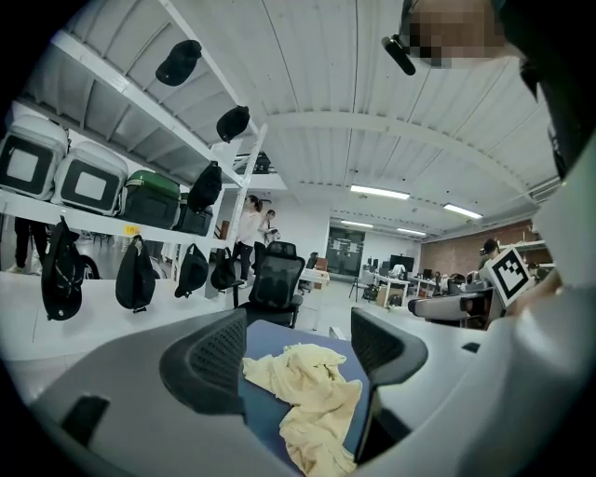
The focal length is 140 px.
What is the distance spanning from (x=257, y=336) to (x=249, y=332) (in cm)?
4.8

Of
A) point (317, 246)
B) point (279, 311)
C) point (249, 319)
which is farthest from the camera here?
point (317, 246)

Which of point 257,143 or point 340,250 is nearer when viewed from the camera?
point 257,143

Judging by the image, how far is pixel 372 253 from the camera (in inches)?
192.06

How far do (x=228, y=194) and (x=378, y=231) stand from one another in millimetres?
5742

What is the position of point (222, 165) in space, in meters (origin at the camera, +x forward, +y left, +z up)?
(0.660, 0.427, 0.419)

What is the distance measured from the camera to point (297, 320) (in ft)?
6.727

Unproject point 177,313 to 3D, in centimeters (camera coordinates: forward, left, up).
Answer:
(53.7, 62.7, -36.9)

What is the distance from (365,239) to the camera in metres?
4.964

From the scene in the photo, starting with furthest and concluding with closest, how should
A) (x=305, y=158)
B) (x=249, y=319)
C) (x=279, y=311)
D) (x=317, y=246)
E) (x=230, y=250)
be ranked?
1. (x=317, y=246)
2. (x=305, y=158)
3. (x=279, y=311)
4. (x=249, y=319)
5. (x=230, y=250)

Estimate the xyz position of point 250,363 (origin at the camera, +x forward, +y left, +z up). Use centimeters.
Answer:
(33.6, 15.3, -37.4)

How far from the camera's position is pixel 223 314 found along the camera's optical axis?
0.090 meters

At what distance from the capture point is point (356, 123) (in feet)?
4.633

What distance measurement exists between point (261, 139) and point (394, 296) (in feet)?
13.341

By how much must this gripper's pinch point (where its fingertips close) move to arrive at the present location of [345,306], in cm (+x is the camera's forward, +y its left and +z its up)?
(284.7, -101.5, -143.6)

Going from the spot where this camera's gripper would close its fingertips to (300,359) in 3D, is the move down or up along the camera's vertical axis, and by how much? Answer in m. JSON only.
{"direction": "down", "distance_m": 0.334}

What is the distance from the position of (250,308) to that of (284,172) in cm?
280.6

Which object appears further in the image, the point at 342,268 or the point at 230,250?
the point at 342,268

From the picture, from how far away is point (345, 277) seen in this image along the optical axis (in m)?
4.790

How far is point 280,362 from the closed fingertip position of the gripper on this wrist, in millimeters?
409

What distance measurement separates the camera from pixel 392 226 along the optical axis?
4.695 m

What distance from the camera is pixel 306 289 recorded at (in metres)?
3.715

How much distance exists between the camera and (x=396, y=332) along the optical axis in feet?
0.206

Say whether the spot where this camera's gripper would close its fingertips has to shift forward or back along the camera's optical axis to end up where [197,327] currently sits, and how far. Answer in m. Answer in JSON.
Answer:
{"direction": "back", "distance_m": 0.044}

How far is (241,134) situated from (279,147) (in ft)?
5.596

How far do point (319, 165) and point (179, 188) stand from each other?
9.076 ft

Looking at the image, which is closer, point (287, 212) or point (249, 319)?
point (249, 319)
